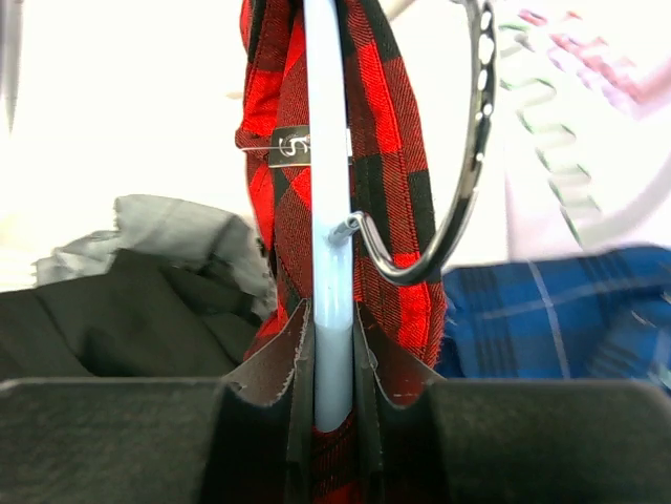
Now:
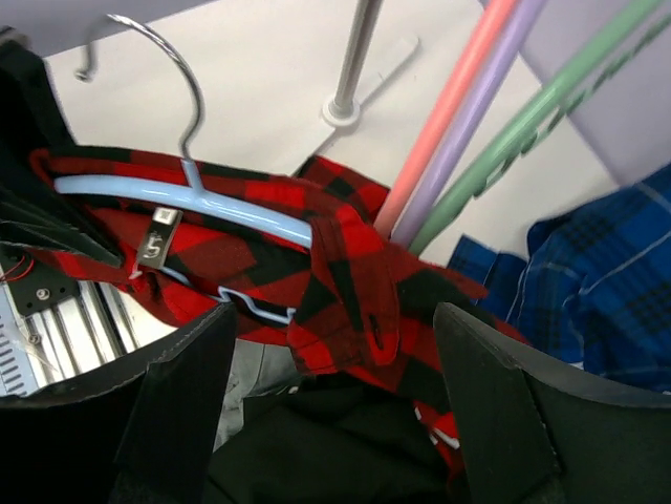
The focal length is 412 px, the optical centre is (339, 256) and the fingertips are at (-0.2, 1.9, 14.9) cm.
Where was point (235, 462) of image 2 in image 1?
[81, 292]
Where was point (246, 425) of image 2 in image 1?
[111, 271]
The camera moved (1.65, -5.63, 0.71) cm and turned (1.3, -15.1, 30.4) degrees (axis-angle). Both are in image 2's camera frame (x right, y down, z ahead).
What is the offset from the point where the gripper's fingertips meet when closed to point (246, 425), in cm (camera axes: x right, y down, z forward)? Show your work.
Same point in image 1: (111, 271)
Lens distortion: small
With the camera's turn undone = (111, 271) rotated by (-1.3, 15.1, -30.4) degrees = (269, 355)
Disparity in y = 355 - 425 = -70 px
Pixels from centre = 355 - 256 = 99 px
Depth = (focal length · move down - pixels from centre · move ahead) / disparity = (412 · (-5.63) - 99 · 0.71) / (-70) = (-2319.56 - 70.29) / (-70) = -2389.85 / (-70) = 34.1 cm
Right of the camera = (x - centre x) · depth / focal length = (246 - 339) · 34.1 / 412 = -7.7 cm
Down from the camera = (y - centre y) · depth / focal length = (425 - 256) · 34.1 / 412 = 14.0 cm
From the fingertips = (right, down, depth) - fingertips = (-7.7, 14.0, 34.1) - (-0.2, 1.9, 14.9) = (-7.5, 12.1, 19.2) cm
Between the fingers? no
